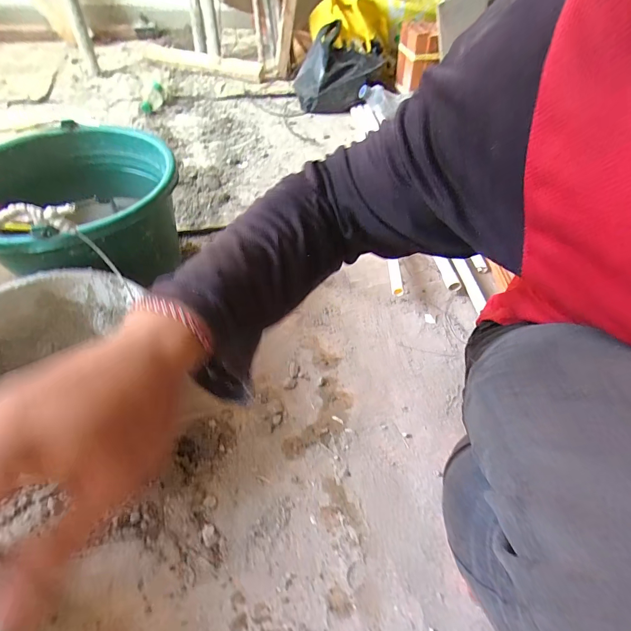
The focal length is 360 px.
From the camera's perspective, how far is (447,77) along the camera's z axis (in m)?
0.190

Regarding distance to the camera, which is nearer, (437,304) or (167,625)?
(167,625)

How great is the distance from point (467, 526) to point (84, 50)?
1.563 metres

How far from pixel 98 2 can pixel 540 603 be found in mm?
2123

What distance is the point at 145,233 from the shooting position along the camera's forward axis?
20.31 inches

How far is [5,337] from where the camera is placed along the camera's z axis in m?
0.440

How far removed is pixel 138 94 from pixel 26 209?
3.202 feet

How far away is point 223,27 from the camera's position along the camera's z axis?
4.495ft

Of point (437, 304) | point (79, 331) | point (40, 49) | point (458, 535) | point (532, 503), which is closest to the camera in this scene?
point (532, 503)

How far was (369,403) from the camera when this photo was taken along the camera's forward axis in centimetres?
55.1

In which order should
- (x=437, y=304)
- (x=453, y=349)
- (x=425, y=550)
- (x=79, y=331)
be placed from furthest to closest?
(x=437, y=304)
(x=453, y=349)
(x=79, y=331)
(x=425, y=550)

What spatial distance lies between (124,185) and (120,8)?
1343 mm

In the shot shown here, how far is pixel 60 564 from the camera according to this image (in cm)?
14.2

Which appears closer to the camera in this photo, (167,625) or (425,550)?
(167,625)

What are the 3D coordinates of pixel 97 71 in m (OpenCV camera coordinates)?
(-0.717, -0.803, 1.192)

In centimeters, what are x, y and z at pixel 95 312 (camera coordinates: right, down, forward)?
(-29.6, -0.4, 48.7)

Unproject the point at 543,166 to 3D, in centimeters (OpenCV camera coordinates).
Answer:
(9.8, -6.4, 15.5)

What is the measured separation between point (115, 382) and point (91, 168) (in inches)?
24.03

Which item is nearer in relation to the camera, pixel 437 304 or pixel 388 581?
pixel 388 581

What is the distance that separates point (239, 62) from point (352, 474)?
4.559ft

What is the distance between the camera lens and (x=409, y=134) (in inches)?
9.10

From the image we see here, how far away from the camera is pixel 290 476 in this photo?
0.480m

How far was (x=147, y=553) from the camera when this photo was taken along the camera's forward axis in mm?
411
